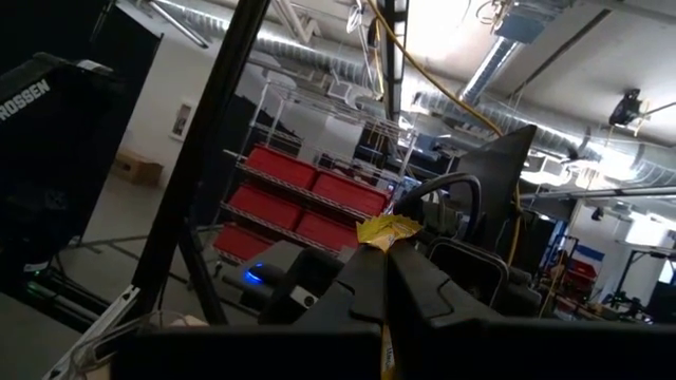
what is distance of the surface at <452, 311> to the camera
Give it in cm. The depth is 6.1 centimeters.
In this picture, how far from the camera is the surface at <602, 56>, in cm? 316.3 centimeters.
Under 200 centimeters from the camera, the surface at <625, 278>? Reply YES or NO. NO.
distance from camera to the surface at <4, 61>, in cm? 177.8 centimeters from the camera.
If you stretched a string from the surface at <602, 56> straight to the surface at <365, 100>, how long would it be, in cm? Close to 284.0 centimeters.
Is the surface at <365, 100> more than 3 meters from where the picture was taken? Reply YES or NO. YES.
